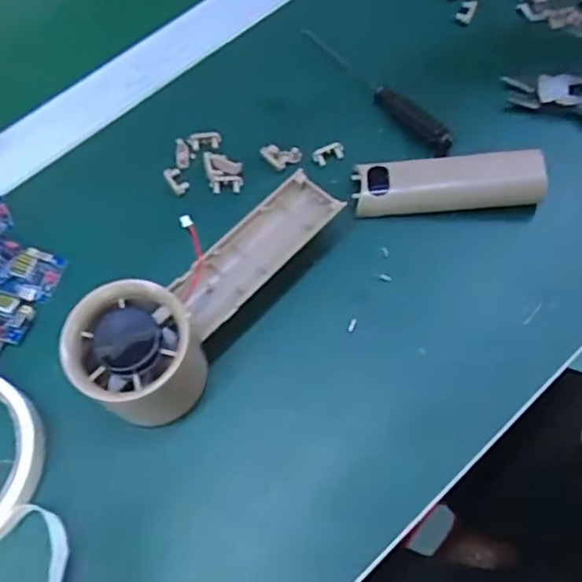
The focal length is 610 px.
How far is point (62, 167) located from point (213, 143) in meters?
0.100

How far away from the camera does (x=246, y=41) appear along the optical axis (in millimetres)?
419

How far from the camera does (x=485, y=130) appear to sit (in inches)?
14.70

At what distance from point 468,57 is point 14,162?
0.301 metres

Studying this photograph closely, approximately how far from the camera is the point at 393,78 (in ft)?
1.289

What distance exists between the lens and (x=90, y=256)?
409mm

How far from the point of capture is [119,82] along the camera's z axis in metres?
0.410

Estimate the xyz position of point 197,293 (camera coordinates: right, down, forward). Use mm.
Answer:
(-48, 1, 316)

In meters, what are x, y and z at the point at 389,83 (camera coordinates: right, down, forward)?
(0.063, -0.133, 0.392)

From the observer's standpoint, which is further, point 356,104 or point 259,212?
point 356,104

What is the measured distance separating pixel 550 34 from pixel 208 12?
242 mm

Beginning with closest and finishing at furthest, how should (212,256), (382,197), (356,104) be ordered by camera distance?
(212,256) → (382,197) → (356,104)

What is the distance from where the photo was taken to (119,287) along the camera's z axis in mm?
288

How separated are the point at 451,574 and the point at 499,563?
3.1 cm

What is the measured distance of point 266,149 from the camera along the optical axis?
37.3 centimetres

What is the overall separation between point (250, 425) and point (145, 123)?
20.5cm

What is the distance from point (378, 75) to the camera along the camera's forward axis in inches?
15.61

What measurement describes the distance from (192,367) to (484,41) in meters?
0.292

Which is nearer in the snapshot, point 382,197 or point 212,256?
point 212,256

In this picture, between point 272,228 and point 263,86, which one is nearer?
point 272,228

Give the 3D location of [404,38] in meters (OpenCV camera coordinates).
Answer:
(0.075, -0.167, 0.407)

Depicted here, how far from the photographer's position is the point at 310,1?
0.424m

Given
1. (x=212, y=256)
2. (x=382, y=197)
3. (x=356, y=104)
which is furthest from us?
(x=356, y=104)
